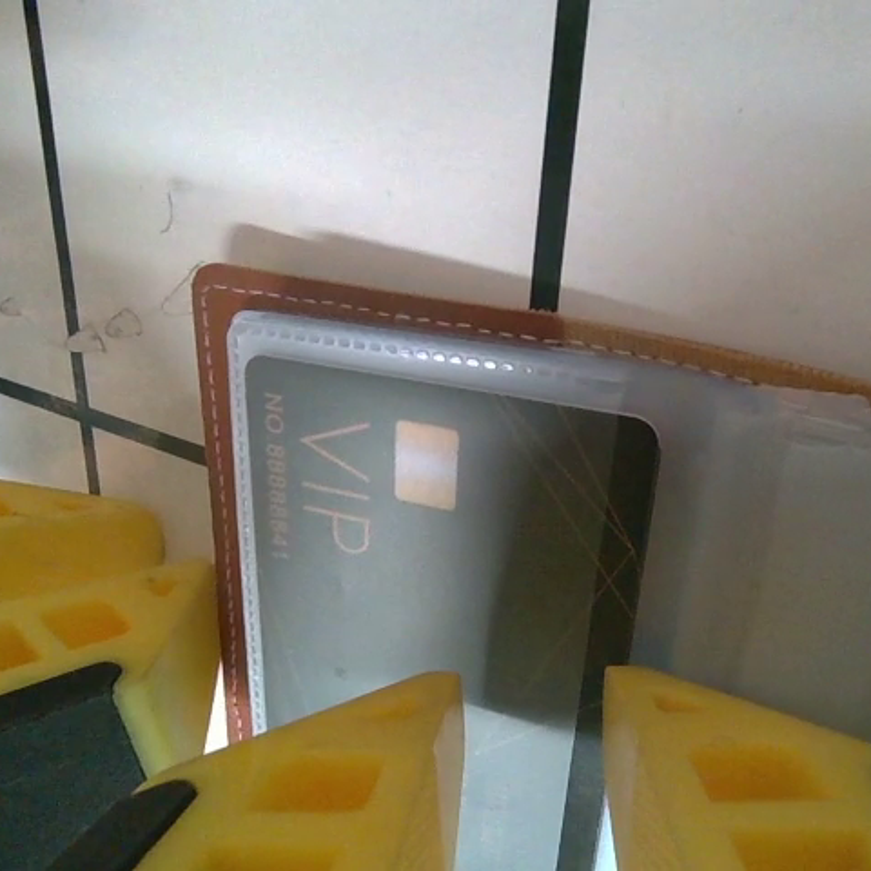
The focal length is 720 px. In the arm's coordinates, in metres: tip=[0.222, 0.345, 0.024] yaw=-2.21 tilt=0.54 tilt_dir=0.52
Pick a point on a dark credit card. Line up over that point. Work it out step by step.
Dark credit card: pixel (445, 547)
Where the gripper would land: (542, 695)
Offset right in the image ≈ -0.014 m
Offset up in the image ≈ 0.020 m
Image right, in the arm's axes = (cos(yaw), sin(yaw)) = (cos(-2.21), sin(-2.21)) = (-0.597, -0.803)
Image up, in the arm's axes = (-sin(yaw), cos(yaw)) = (0.803, -0.597)
Move = offset right * image right + offset up * image up = -0.014 * (-0.597, -0.803) + 0.020 * (0.803, -0.597) = (0.024, -0.001) m
Goal = tip + move = (0.222, 0.345) + (0.024, -0.001) = (0.246, 0.344) m
Length of the move = sqrt(0.024^2 + (-0.001)^2) = 0.024 m
Lined up to begin with (within 0.02 m)? 0.024 >= 0.02, so no
